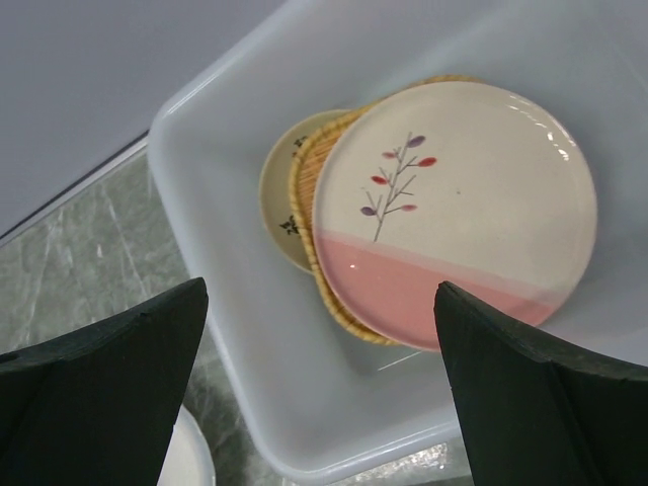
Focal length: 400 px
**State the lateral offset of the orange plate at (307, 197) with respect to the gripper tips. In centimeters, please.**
1.7 left

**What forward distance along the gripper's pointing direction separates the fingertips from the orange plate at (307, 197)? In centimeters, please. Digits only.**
17.0

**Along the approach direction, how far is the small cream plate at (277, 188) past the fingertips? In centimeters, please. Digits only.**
18.7

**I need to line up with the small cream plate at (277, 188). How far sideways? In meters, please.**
0.045 left

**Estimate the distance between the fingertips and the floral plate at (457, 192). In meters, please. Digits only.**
0.194

